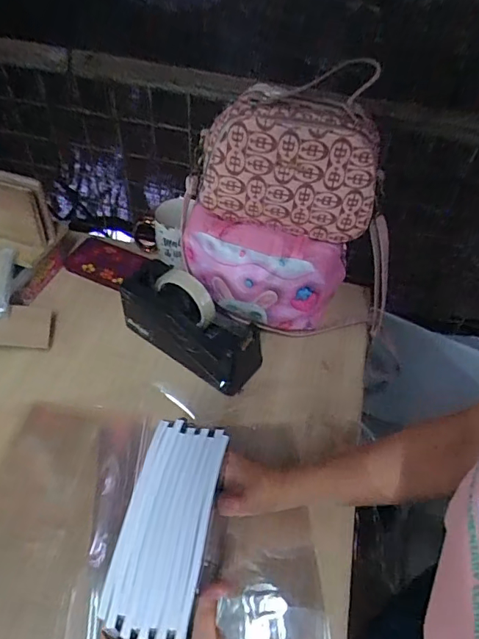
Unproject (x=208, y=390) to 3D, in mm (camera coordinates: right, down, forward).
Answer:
(-45, 101, 682)

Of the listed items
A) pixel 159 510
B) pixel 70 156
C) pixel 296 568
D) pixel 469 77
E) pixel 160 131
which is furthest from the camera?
pixel 70 156

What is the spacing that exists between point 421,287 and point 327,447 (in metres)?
0.46

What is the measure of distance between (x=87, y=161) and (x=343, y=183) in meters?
0.52

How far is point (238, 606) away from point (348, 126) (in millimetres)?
568

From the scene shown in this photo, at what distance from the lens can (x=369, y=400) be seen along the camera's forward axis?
1014 mm

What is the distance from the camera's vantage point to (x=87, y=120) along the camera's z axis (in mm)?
773

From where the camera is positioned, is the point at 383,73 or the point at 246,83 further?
the point at 246,83

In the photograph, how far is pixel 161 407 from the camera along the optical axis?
657mm

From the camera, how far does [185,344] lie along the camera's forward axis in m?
0.67

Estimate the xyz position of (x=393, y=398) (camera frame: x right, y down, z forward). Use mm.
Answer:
(323, 166, 1000)

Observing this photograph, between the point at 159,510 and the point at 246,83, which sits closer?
the point at 159,510

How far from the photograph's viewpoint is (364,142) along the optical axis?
0.58 m

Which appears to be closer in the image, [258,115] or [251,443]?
[258,115]

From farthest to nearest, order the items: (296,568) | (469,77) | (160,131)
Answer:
(160,131)
(469,77)
(296,568)

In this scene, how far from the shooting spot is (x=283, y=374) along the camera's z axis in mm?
718

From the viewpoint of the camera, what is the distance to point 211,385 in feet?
2.23

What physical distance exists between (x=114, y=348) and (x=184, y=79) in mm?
400

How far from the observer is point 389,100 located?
2.040 ft

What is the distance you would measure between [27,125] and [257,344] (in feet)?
1.79

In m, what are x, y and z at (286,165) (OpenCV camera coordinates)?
(0.058, -0.191, 0.591)

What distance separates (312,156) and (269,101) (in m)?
0.09

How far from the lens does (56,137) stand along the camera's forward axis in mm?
830
